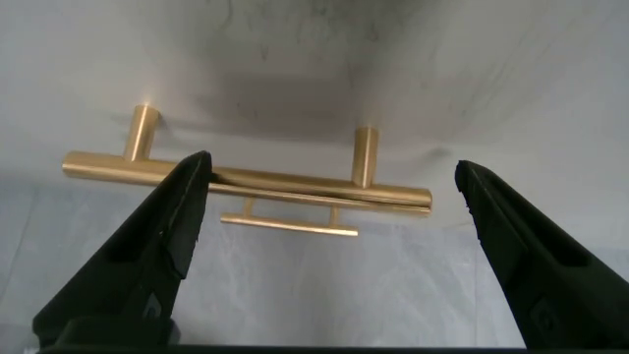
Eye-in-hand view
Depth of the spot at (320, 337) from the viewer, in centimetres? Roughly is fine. 49cm
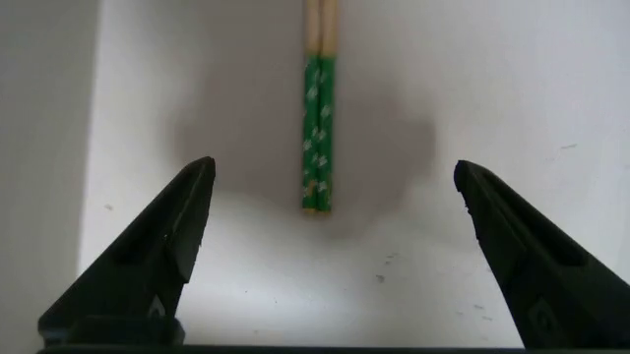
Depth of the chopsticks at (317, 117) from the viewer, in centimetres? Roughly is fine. 15cm
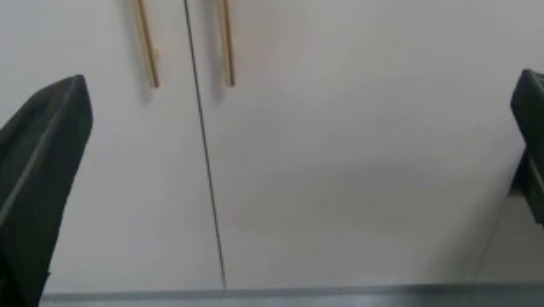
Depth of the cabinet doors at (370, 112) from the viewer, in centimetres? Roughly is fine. 65cm
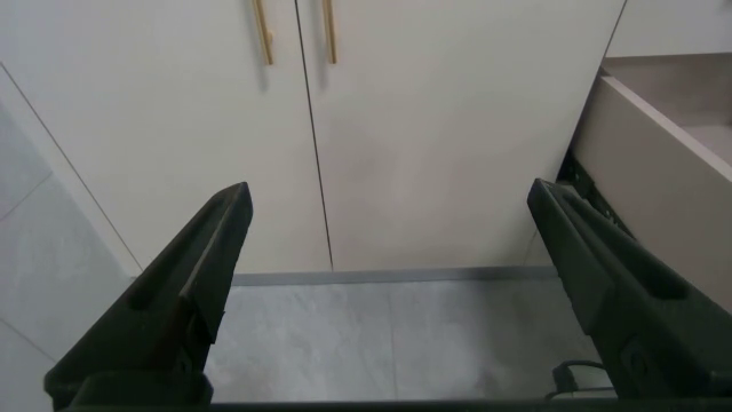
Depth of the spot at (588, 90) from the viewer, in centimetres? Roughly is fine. 52cm
